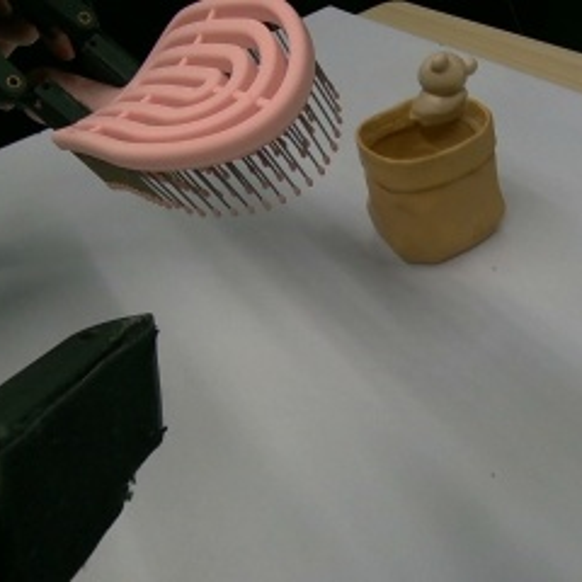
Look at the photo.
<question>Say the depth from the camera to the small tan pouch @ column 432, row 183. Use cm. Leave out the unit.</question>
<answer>28.1</answer>
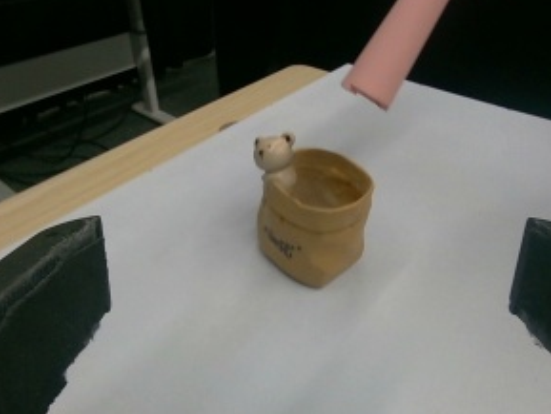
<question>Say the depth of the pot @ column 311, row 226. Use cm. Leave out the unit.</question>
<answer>27.3</answer>
